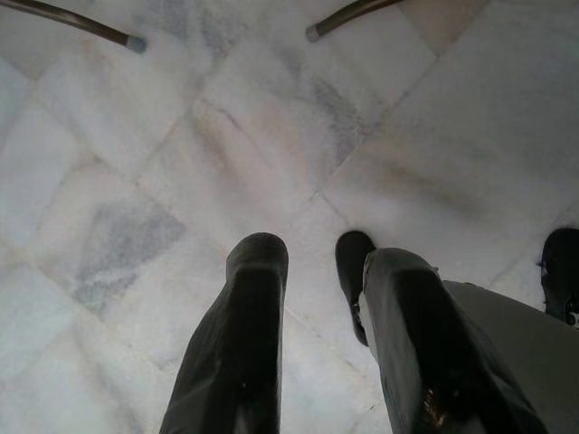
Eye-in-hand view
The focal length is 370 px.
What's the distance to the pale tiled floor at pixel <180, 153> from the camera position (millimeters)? 672 mm
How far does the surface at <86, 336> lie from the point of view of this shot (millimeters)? 708 mm
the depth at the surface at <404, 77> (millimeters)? 621 mm
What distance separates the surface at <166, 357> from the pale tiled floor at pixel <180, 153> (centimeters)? 38.2 cm
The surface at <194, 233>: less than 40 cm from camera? no
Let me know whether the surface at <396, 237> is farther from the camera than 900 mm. no
